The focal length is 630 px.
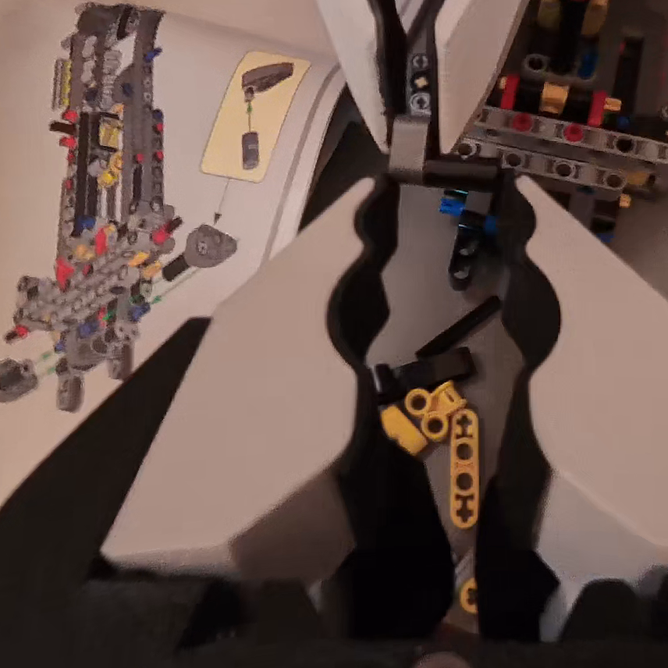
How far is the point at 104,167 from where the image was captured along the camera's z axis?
8.66 inches

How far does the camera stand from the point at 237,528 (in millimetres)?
72

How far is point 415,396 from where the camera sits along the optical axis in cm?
18.5

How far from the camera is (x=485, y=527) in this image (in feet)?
0.564

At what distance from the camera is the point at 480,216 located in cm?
18.0

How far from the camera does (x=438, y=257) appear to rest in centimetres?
20.1

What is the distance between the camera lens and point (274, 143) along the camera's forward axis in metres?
0.195

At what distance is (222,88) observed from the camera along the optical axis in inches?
8.16
